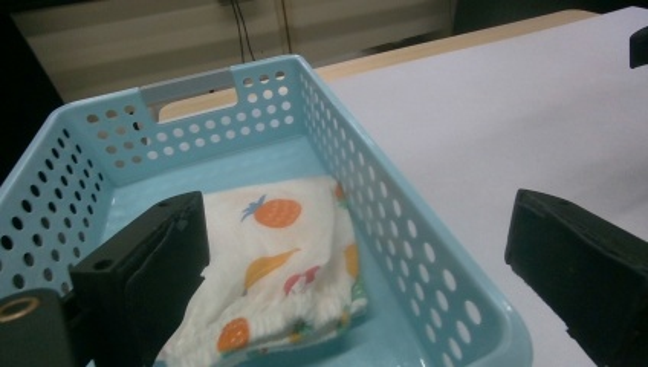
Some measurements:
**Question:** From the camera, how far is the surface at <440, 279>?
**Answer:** approx. 145 mm

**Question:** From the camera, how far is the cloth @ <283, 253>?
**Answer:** approx. 225 mm

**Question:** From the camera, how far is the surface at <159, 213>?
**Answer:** approx. 79 mm

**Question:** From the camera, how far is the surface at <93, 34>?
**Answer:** approx. 1135 mm

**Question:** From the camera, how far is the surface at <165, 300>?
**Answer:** approx. 71 mm

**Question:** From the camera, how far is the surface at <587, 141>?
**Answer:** approx. 310 mm

